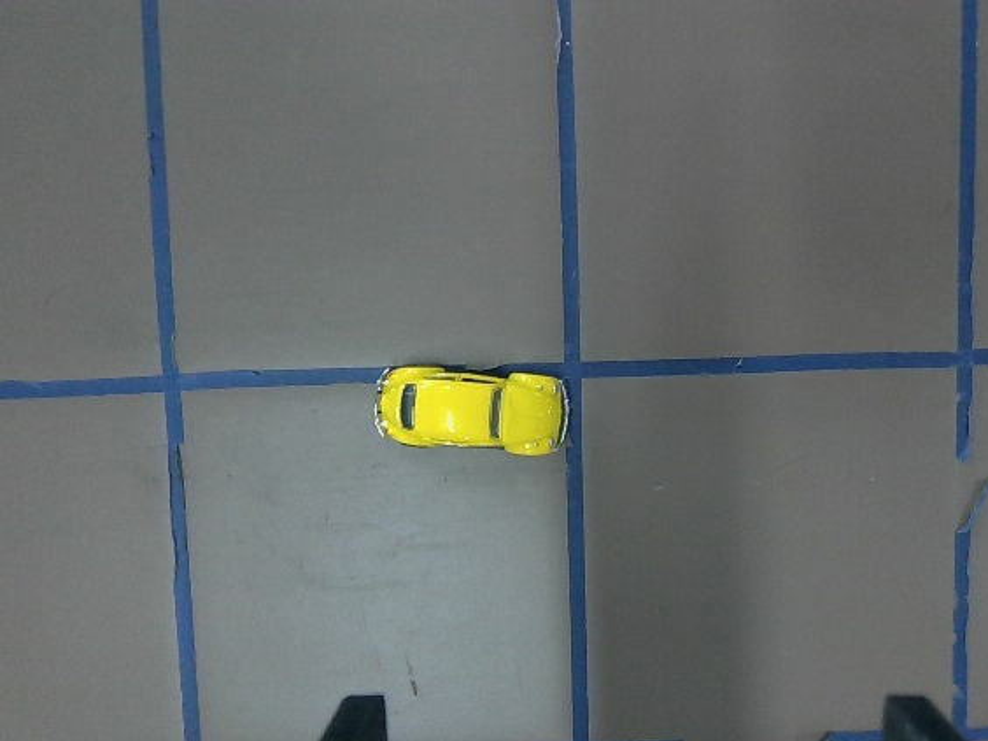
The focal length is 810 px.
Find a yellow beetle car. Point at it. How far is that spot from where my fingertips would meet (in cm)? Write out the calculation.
Where the fingertips would meet: pixel (628, 714), depth ≈ 16.0 cm
Yellow beetle car: pixel (426, 407), depth ≈ 45.8 cm
Ahead = object depth - fingertip depth = 45.8 - 16.0 = 29.8 cm
Right of the fingertips ≈ -9.1 cm
Down from the fingertips ≈ -6.7 cm
Total distance = sqrt(ahead^2 + right^2 + down^2) = sqrt(29.8^2 + (-9.1)^2 + (-6.7)^2) = 31.9 cm
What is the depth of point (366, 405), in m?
0.49
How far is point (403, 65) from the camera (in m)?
0.48
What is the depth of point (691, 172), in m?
0.49
